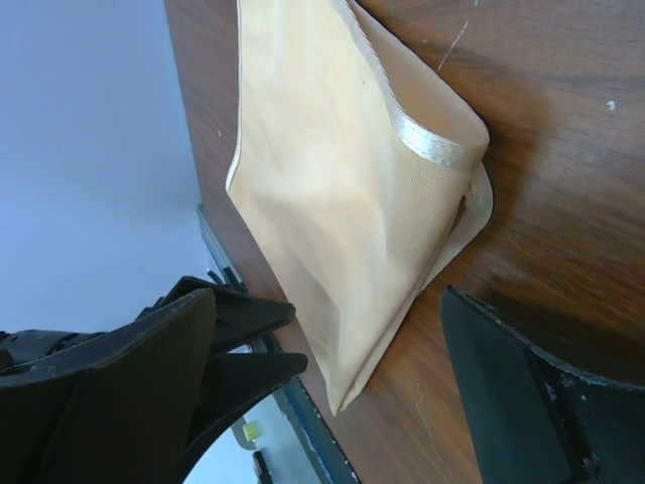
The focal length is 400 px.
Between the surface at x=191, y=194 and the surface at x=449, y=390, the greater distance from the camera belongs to the surface at x=191, y=194.
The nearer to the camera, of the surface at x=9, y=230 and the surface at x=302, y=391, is the surface at x=302, y=391.
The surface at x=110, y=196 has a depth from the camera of six hundred eighty-one millimetres.
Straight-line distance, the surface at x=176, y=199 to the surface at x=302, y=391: four hundred seventy-four millimetres.
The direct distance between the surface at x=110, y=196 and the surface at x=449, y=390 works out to six hundred eighty millimetres.
